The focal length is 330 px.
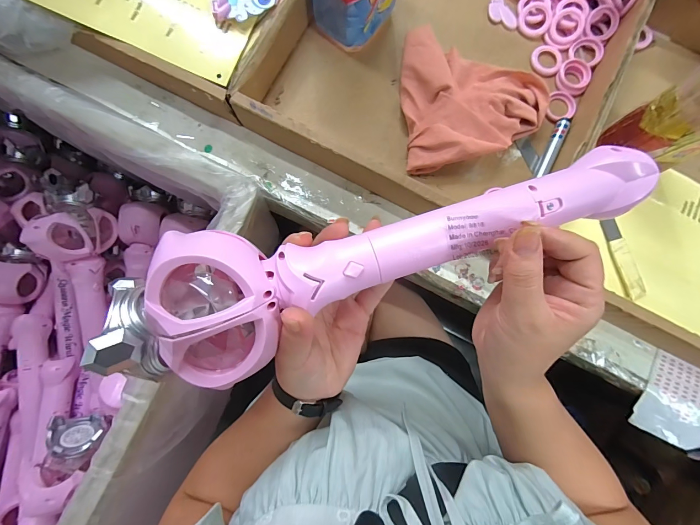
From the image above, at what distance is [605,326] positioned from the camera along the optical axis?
37.1cm

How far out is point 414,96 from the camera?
377 mm

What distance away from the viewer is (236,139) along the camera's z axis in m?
0.376

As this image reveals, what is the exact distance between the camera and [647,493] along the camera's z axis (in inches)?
27.97

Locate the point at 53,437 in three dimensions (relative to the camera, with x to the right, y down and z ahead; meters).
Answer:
(-0.404, 0.238, 0.445)

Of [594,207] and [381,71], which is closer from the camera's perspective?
[594,207]

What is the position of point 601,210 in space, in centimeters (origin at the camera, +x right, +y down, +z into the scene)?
(17.4, -3.6, 22.9)

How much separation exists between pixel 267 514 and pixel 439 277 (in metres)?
0.264

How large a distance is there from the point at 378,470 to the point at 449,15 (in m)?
0.499

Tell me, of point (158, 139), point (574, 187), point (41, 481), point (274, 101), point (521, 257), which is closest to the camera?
point (521, 257)

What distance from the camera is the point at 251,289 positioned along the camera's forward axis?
0.611ft

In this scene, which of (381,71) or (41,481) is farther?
(41,481)

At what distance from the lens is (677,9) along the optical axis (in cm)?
39.6

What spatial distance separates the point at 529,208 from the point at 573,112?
0.264m

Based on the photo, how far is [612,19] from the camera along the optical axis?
0.394m

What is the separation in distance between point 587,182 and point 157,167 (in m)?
0.386

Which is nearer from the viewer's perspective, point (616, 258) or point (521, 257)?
point (521, 257)

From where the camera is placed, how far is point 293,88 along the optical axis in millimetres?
382

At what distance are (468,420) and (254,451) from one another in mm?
240

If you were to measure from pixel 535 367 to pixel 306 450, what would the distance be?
0.577 feet

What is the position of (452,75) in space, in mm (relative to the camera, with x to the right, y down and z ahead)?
(114, -208, 366)

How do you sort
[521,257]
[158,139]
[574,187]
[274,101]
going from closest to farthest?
[521,257] < [574,187] < [158,139] < [274,101]

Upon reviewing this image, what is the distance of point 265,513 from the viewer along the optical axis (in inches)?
8.49
